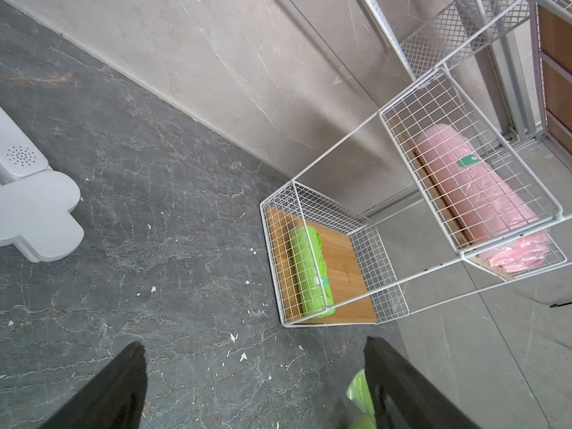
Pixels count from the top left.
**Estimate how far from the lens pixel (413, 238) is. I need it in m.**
0.793 m

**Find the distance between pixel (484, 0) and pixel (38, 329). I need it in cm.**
52.1 cm

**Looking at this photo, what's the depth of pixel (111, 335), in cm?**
22.4 cm

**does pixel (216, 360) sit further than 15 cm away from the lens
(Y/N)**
Y

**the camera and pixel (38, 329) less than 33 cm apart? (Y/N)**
Y

